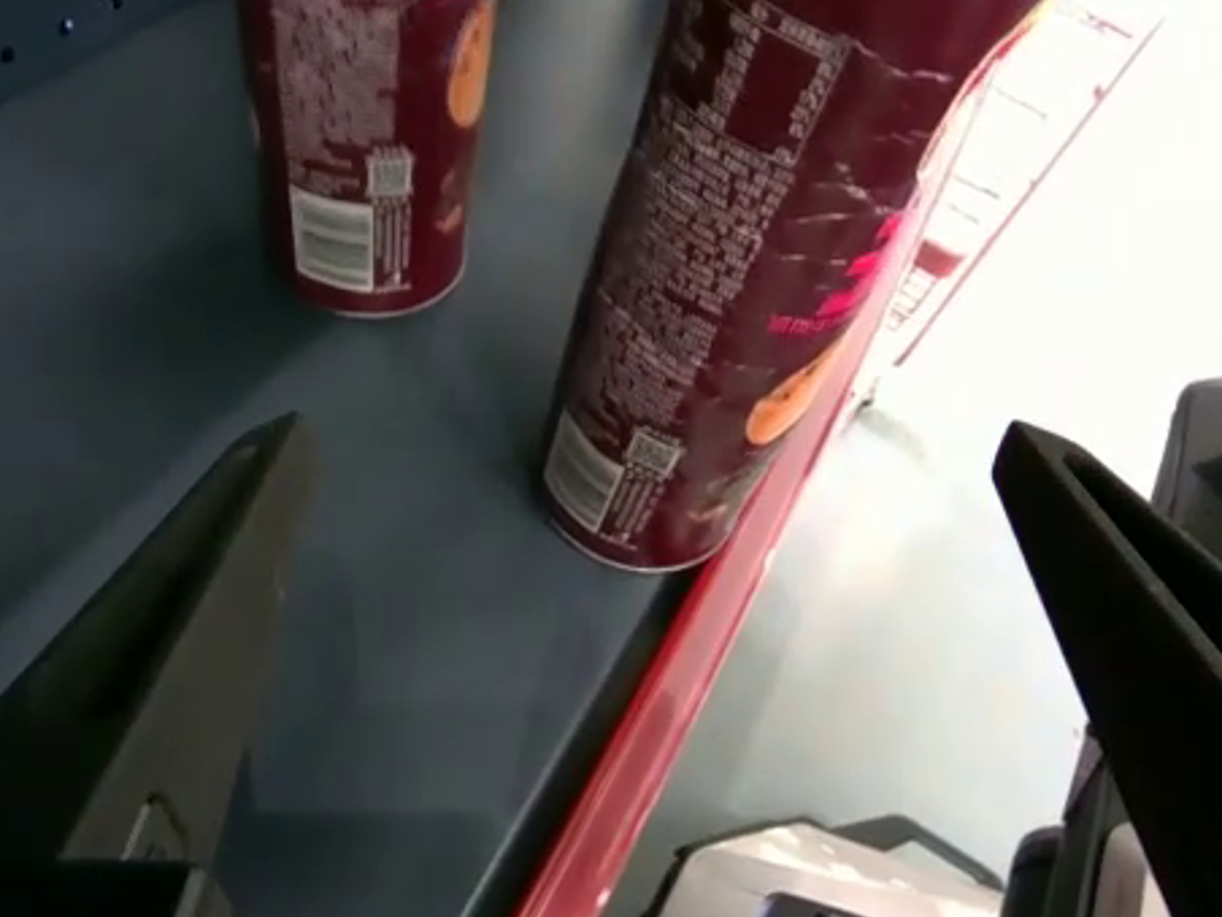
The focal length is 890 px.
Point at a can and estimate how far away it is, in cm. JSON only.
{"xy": [807, 79], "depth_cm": 13.7}
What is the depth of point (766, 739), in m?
1.164
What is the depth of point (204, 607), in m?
0.088
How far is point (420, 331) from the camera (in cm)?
29.2
